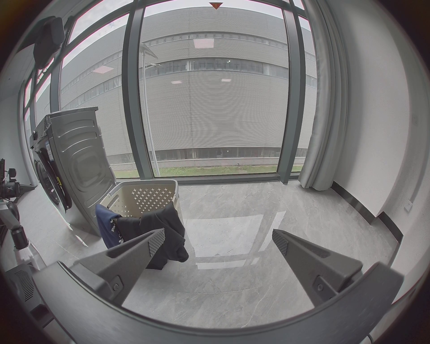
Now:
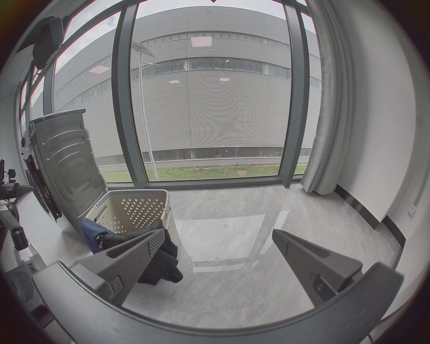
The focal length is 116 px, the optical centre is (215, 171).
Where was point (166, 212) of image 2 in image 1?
[176, 197]
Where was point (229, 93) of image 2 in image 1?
[231, 95]
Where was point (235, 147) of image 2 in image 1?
[236, 145]
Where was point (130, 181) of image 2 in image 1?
[137, 176]
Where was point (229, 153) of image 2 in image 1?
[230, 153]
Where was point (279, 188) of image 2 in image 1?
[277, 184]
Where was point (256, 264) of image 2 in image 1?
[255, 250]
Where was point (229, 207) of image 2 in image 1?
[230, 200]
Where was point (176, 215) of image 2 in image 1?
[181, 206]
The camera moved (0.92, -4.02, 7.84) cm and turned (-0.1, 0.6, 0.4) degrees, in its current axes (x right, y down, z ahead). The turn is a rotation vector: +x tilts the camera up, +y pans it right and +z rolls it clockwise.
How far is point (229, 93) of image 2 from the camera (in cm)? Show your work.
In image 1: (231, 95)
Lens distortion: too large to triangulate
Depth ≈ 82.4 cm
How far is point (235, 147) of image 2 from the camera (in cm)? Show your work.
In image 1: (236, 145)
Lens distortion: small
Corrected for the turn = (236, 145) rotated by (0.1, -0.6, -0.4) degrees = (235, 145)
Shift in y = 145 − 147 = -2 px, too small to triangulate
Depth ≈ 104.4 cm
